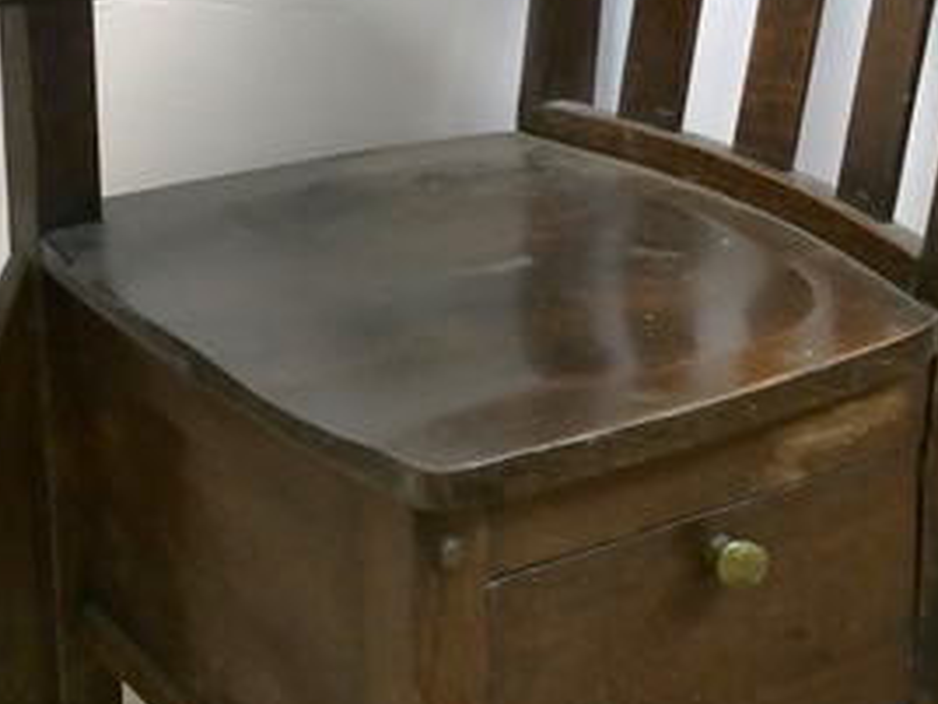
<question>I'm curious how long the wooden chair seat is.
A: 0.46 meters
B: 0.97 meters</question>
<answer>A</answer>
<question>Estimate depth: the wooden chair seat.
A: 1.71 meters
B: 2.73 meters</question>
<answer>A</answer>
